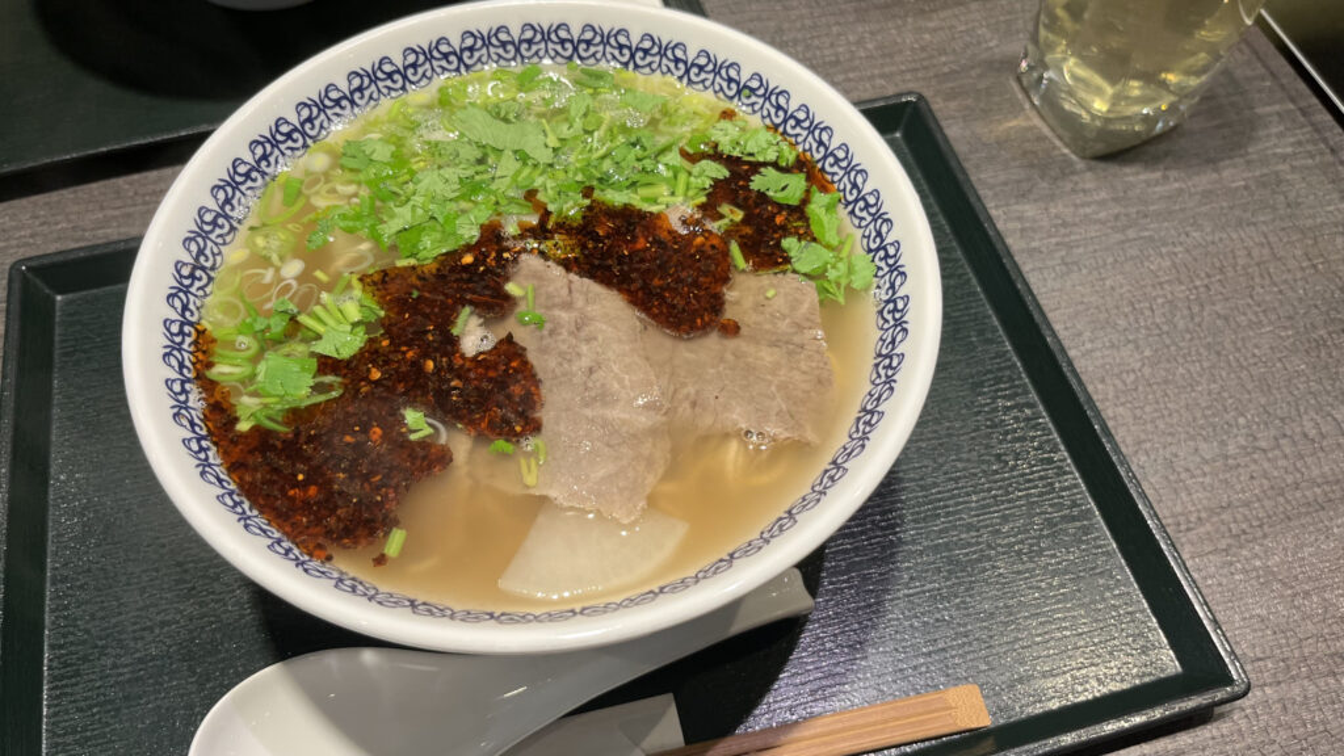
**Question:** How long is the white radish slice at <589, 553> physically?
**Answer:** The real-world length of the white radish slice at <589, 553> comes to approximately 4.8 cm.

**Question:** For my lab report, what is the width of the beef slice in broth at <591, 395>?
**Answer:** The beef slice in broth at <591, 395> measures 5.6 cm across.

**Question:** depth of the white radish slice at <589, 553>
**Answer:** The estimated depth of the white radish slice at <589, 553> from the camera is 26.9 cm.

